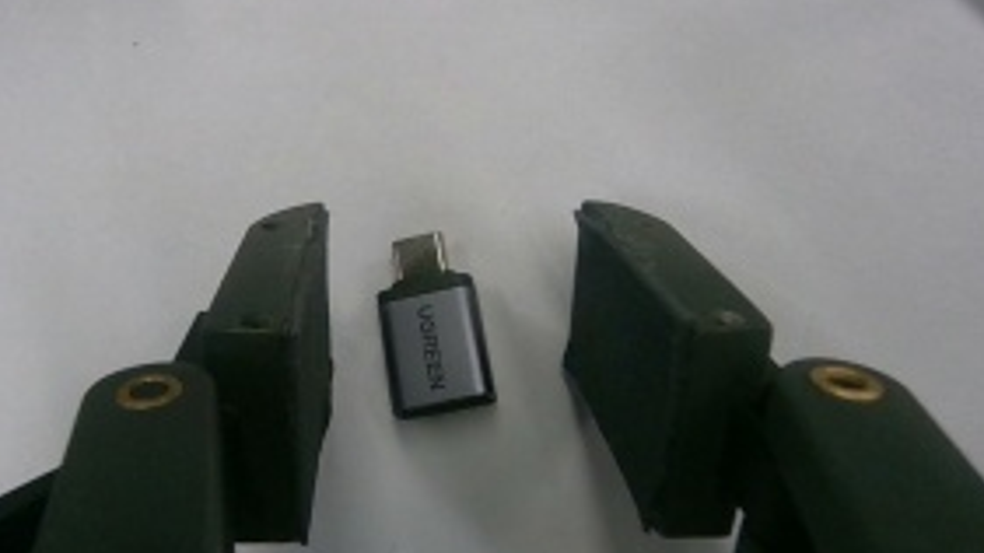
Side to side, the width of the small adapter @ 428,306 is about 1.3 cm.
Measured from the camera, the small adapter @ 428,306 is 10.5 cm away.
